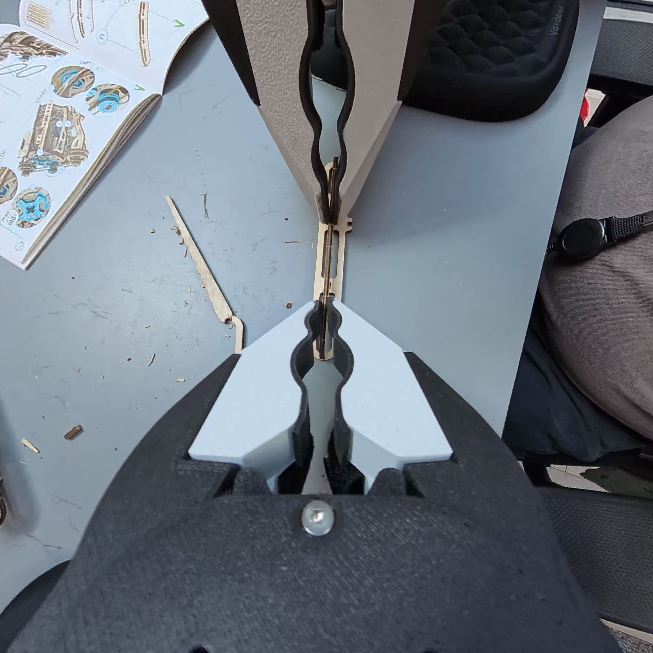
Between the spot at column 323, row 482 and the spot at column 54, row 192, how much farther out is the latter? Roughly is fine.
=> 4 cm
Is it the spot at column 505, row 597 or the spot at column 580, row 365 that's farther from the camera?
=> The spot at column 580, row 365
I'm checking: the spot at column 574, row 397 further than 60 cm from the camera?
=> Nope
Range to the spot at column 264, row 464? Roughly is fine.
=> 7 cm
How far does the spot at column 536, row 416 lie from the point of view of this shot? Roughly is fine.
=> 28 cm
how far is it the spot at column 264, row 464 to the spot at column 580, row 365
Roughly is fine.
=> 30 cm
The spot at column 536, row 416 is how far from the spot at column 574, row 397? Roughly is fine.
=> 4 cm
